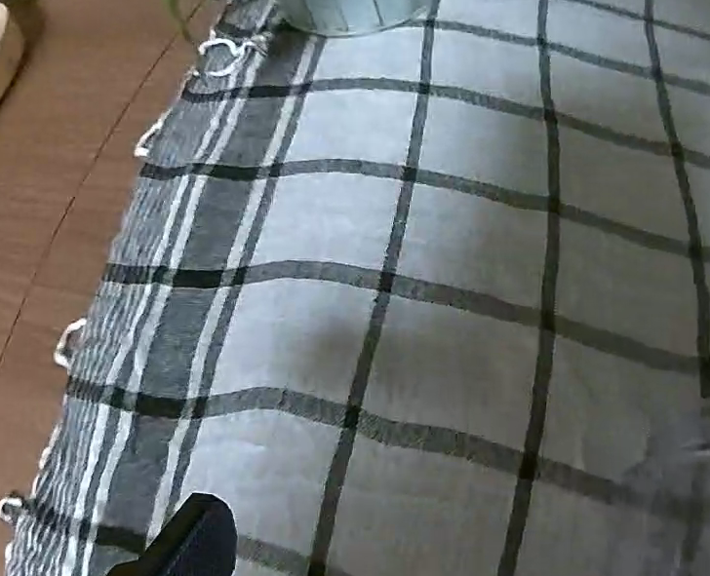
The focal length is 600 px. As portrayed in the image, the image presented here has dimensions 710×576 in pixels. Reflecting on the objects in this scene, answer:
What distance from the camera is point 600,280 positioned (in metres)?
0.212

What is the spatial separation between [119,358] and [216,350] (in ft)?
0.146

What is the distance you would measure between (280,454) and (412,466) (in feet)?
0.150

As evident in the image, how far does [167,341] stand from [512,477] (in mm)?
140

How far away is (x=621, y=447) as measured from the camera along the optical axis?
18.0 cm

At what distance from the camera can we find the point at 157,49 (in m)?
0.340

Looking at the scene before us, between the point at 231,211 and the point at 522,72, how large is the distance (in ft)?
0.497

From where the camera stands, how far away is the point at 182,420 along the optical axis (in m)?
0.213

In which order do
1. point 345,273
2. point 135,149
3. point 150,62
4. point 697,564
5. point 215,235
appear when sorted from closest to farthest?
point 697,564
point 345,273
point 215,235
point 135,149
point 150,62

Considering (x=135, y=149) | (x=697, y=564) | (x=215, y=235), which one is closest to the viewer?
(x=697, y=564)

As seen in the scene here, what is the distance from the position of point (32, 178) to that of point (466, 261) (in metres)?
0.250

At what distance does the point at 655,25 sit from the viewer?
278 mm

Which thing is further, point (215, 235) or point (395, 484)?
point (215, 235)

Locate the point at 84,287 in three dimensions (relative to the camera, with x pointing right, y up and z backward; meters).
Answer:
(-0.127, 0.002, -0.259)

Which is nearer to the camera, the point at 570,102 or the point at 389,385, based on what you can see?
the point at 389,385

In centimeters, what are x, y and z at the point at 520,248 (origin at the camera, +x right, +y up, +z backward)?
(6.3, 1.6, -22.4)

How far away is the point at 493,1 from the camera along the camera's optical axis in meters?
0.303

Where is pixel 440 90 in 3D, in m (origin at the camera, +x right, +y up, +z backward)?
(0.038, 0.094, -0.272)

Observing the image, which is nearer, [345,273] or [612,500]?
[612,500]

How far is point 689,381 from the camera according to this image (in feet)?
0.609

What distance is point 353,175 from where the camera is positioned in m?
0.254

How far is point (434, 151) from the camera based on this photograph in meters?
0.254

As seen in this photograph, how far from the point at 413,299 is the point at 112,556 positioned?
0.488ft
